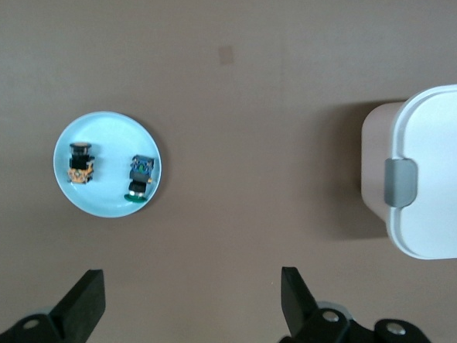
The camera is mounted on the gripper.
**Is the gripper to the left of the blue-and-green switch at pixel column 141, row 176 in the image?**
no

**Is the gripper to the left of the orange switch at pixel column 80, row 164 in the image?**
no

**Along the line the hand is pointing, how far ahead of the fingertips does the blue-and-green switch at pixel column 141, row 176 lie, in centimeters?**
Close to 34.1 cm.

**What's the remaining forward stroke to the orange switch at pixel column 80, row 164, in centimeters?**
Approximately 33.6 cm.

